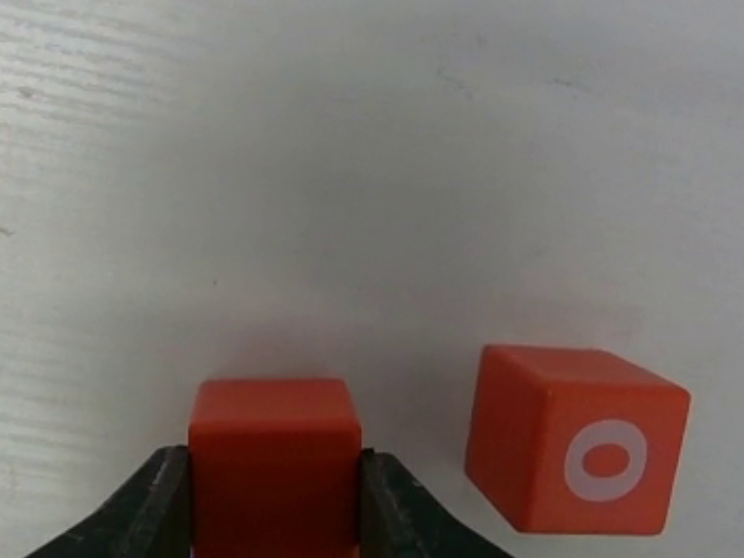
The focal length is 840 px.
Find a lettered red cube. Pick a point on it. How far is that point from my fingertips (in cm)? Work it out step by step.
Where the fingertips would meet: pixel (273, 470), depth ≈ 14.9 cm
Lettered red cube: pixel (580, 432), depth ≈ 14.7 cm
Forward = object depth - fingertip depth = 14.7 - 14.9 = -0.2 cm
Right of the fingertips ≈ 5.4 cm
Down from the fingertips ≈ -0.7 cm
Distance = sqrt(forward^2 + right^2 + down^2) = sqrt((-0.2)^2 + 5.4^2 + (-0.7)^2) = 5.4 cm
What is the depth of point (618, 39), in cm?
16.1
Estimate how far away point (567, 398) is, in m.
0.146
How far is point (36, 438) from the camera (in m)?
0.166
